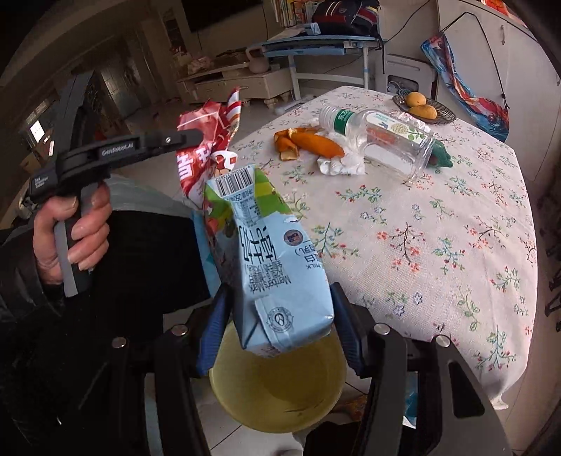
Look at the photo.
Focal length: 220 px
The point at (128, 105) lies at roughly 2971 mm from the camera.
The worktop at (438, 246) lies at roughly 170 mm from the camera.
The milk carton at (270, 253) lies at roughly 107 mm from the camera.
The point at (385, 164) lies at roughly 250 mm from the camera.
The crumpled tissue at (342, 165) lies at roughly 251 mm from the camera.
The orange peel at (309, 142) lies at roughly 269 mm from the camera.
